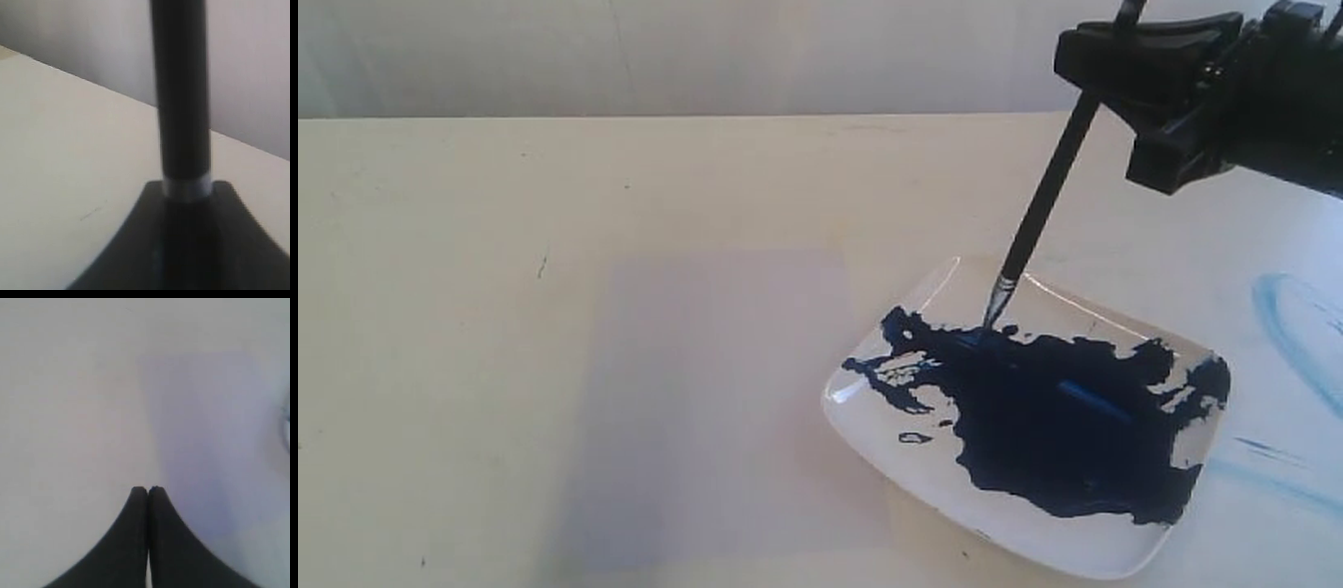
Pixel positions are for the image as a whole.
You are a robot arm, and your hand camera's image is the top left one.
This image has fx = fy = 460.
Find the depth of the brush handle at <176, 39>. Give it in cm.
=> roughly 7.9 centimeters
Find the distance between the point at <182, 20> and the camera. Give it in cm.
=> roughly 7.7 centimeters
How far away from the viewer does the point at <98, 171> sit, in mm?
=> roughly 711 millimeters
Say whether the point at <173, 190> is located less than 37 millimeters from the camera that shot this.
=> no
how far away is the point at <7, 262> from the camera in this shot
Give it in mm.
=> roughly 560 millimeters
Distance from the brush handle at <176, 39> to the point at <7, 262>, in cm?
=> roughly 52.9 centimeters
